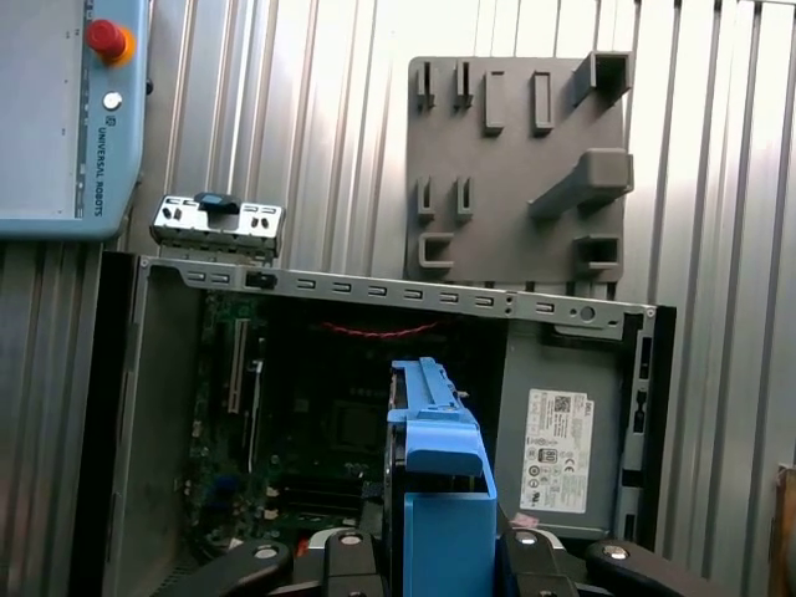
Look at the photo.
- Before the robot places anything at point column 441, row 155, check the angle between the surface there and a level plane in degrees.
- approx. 2 deg
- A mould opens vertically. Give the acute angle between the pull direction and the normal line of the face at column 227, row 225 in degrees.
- approx. 19 deg
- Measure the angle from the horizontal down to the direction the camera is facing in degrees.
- approx. 88 deg
